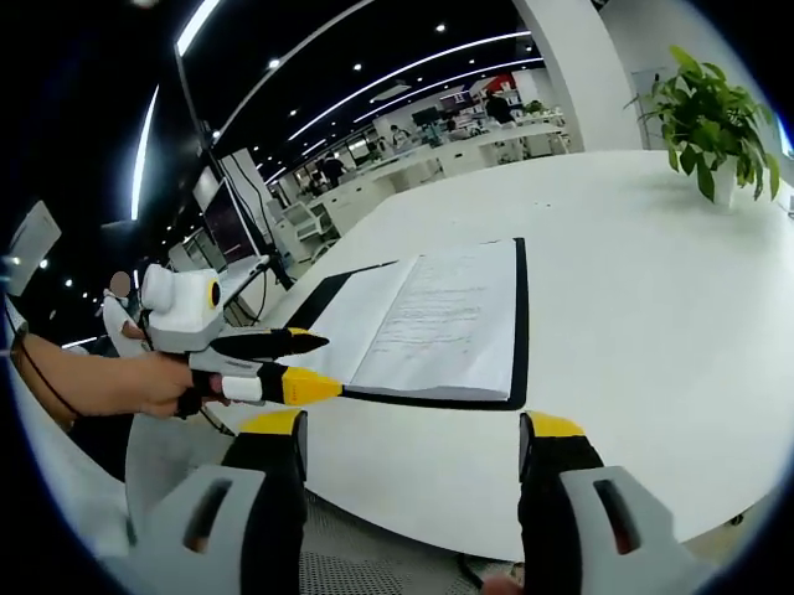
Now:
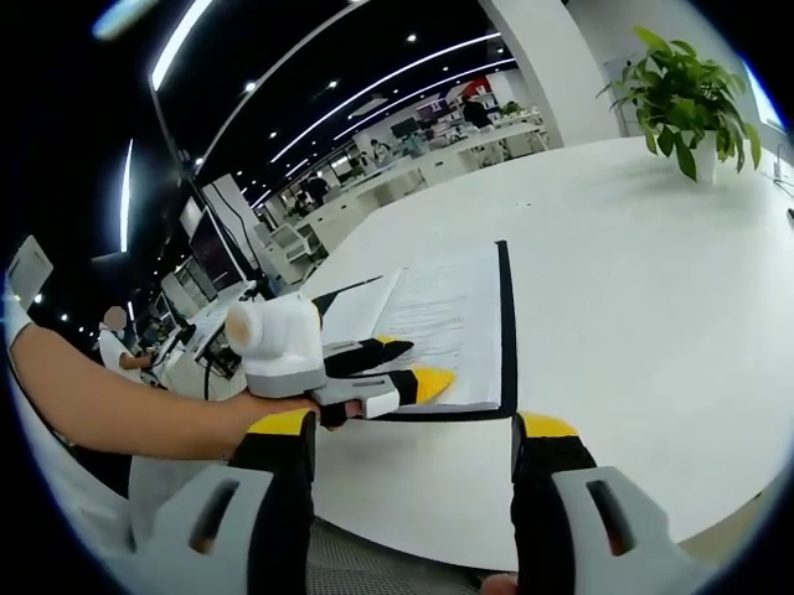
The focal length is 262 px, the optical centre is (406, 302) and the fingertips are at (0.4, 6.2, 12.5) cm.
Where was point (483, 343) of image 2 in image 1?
[496, 335]
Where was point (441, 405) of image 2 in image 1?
[449, 392]
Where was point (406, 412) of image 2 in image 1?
[413, 396]
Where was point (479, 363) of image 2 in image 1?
[491, 354]
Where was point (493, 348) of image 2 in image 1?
[506, 341]
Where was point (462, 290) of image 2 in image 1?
[479, 281]
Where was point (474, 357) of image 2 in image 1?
[486, 348]
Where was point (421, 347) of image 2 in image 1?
[433, 333]
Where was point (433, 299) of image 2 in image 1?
[450, 287]
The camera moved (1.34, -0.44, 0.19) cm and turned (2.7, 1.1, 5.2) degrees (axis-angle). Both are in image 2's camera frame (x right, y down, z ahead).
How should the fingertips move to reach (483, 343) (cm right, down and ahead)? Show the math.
In image 1: (496, 335)
Lens distortion: too large to triangulate
Depth by eye ~ 26.5 cm
Right of the camera ~ 8.0 cm
Down from the camera ~ 4.3 cm
Offset = (right, down, depth) - fingertips = (8.0, 4.3, 26.5) - (0.4, 6.2, 12.5) = (7.6, -1.9, 14.0) cm
If I closed now, would that point be between the fingertips? no
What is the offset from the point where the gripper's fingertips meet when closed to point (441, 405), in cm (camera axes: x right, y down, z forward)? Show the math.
In image 1: (449, 392)
Lens distortion: too large to triangulate
Depth by eye ~ 23.2 cm
Right of the camera ~ 3.2 cm
Down from the camera ~ 9.7 cm
Offset = (right, down, depth) - fingertips = (3.2, 9.7, 23.2) - (0.4, 6.2, 12.5) = (2.8, 3.5, 10.7) cm
If I closed now, would that point be between the fingertips? no
